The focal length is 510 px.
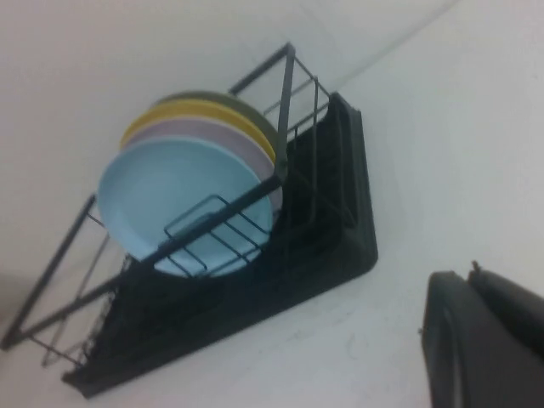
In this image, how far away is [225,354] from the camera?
0.523m

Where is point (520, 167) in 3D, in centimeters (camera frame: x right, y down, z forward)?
(20.3, -3.3, 41.2)

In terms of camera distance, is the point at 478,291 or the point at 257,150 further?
the point at 257,150

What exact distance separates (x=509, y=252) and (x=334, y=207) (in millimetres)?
151

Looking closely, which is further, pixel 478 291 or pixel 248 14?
pixel 248 14

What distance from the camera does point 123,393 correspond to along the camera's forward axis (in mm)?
619

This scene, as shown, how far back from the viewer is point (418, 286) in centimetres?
40.2

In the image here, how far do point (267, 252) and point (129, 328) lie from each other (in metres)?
0.243

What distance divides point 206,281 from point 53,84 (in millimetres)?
399

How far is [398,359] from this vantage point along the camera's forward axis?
14.50 inches

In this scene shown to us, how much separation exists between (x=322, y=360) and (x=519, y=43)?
0.378 metres

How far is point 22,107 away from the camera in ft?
2.569

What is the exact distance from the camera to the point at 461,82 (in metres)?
0.557

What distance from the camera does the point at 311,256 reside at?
464 mm

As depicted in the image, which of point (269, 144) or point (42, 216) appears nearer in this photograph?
point (269, 144)

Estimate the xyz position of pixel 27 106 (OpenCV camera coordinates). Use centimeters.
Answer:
(-35.9, -15.6, 78.3)

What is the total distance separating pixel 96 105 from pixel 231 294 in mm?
414

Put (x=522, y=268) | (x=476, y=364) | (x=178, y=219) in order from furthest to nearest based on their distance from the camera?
(x=178, y=219) → (x=522, y=268) → (x=476, y=364)

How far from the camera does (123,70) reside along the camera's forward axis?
0.749 metres

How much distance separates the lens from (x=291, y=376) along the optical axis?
1.419ft

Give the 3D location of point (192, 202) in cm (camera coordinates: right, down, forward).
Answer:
(-7.8, -0.8, 55.0)

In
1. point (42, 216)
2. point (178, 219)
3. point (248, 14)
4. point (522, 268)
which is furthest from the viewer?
point (42, 216)
